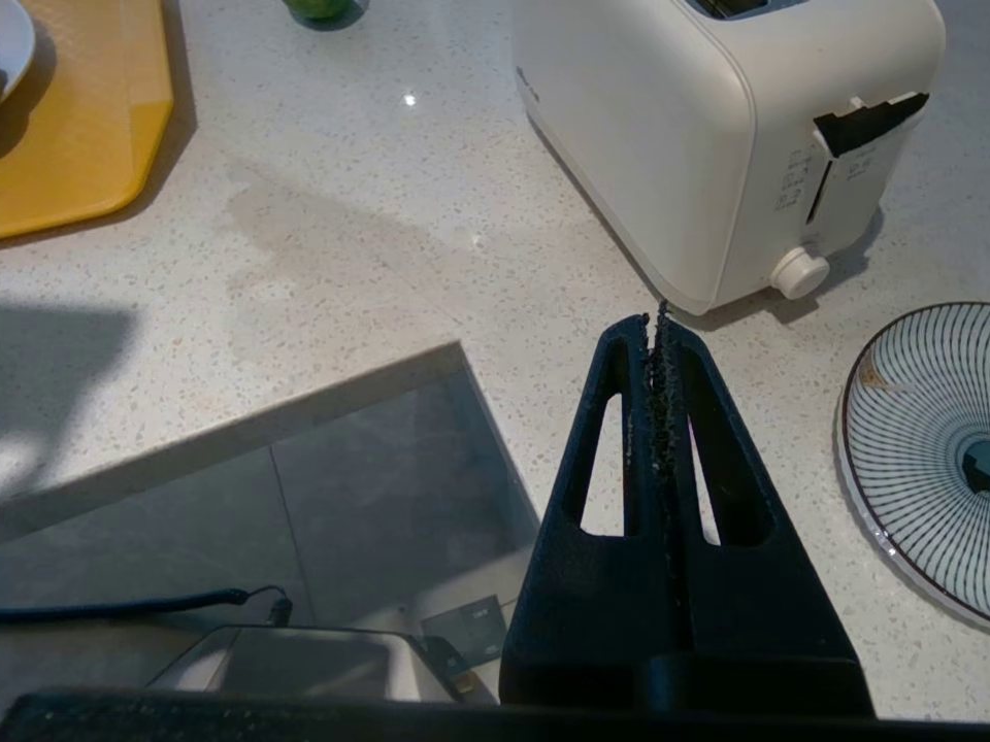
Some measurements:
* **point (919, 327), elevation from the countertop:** 26 mm
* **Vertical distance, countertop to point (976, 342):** 20 mm
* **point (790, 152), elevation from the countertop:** 137 mm
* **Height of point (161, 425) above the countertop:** 0 mm
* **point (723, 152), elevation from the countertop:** 140 mm
